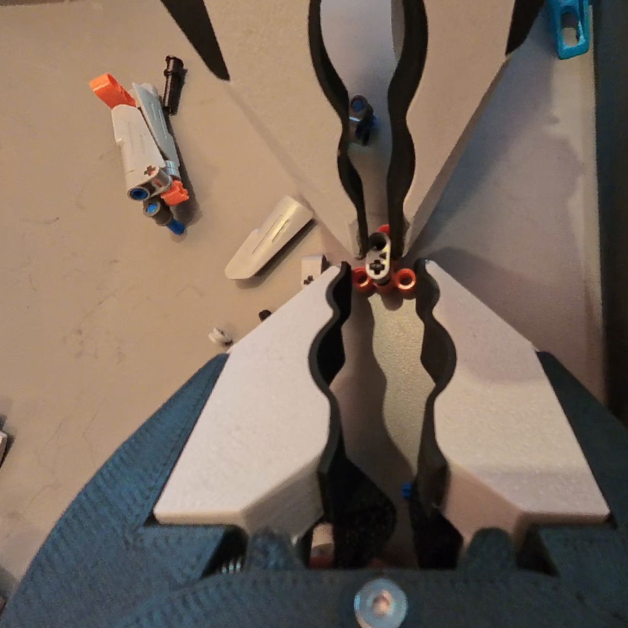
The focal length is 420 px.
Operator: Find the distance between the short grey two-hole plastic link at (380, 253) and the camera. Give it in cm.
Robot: Around 13.3 cm
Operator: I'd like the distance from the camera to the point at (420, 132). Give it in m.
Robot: Around 0.098 m
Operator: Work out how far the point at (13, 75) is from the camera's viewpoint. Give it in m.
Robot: Around 0.239 m
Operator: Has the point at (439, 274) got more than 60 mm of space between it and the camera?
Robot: Yes
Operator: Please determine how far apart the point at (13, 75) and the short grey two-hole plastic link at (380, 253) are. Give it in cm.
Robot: Around 22.0 cm
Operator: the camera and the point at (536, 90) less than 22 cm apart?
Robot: Yes
